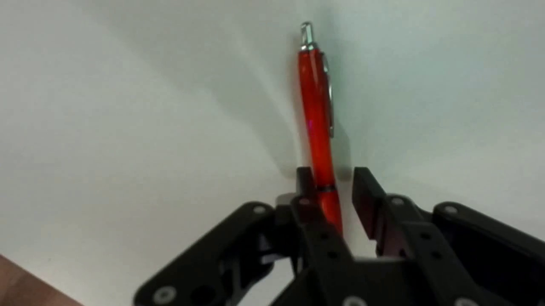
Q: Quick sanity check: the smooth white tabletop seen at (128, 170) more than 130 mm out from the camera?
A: Yes.
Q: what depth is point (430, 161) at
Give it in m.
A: 0.176 m.
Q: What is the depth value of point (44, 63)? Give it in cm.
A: 16.3 cm.
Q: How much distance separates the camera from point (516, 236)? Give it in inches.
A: 4.1 in.
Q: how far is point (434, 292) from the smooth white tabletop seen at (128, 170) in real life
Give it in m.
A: 0.156 m.
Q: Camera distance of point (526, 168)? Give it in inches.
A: 7.0 in.
